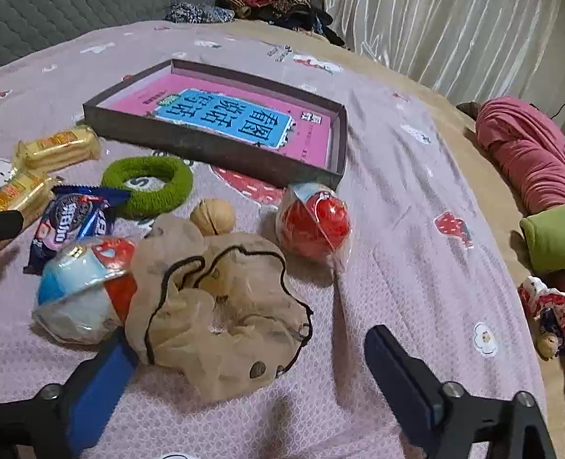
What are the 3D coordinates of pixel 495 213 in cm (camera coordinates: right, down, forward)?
(40.4, -3.6, 44.7)

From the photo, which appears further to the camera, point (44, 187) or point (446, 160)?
point (446, 160)

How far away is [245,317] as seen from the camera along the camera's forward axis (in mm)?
138

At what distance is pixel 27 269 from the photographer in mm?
138

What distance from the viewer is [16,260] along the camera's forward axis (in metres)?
0.138

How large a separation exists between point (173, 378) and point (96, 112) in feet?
0.961

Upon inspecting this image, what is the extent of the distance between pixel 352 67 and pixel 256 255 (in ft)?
3.414

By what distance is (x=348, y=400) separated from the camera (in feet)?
0.480

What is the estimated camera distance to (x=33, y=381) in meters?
0.092

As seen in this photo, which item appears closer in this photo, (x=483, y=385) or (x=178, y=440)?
(x=178, y=440)

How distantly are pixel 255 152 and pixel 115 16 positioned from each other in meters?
0.973

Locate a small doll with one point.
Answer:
[548, 309]

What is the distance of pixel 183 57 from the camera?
1.619 ft

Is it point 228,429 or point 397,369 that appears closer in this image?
point 397,369

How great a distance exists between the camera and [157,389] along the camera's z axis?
0.387 ft

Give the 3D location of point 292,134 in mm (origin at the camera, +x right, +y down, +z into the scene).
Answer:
(14, -124, 371)

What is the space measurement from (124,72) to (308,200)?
1.440 feet

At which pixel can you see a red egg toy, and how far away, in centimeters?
(313, 221), 18.3 centimeters

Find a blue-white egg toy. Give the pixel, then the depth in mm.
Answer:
(84, 295), 101 mm

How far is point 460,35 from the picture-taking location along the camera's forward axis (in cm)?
182.1

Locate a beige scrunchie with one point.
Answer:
(218, 309)

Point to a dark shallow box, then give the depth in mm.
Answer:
(208,147), 275 mm
